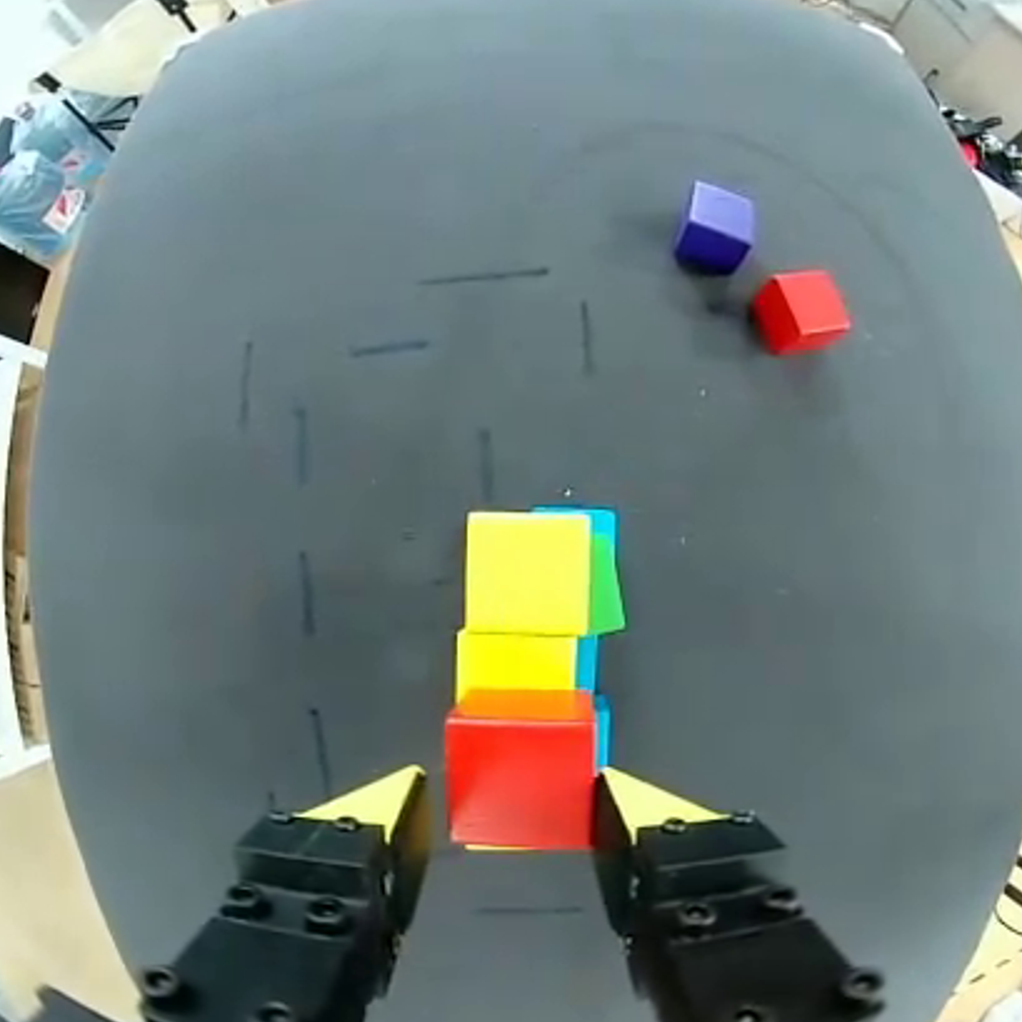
<question>Which way would a fan aimed from the red cube at (520, 745) at the purple cube at (720, 216) push the air, right or left as seen by the camera?</question>
<answer>right</answer>
<question>If this image were projected onto a thin translucent screen, which side of the purple cube at (720, 216) would the yellow cube at (525, 583) seem to be on, right or left, to someone standing behind the screen?</question>
<answer>right</answer>
<question>When painting this scene from back to front, would the purple cube at (720, 216) be painted after the red cube at (520, 745)?</question>
<answer>no</answer>
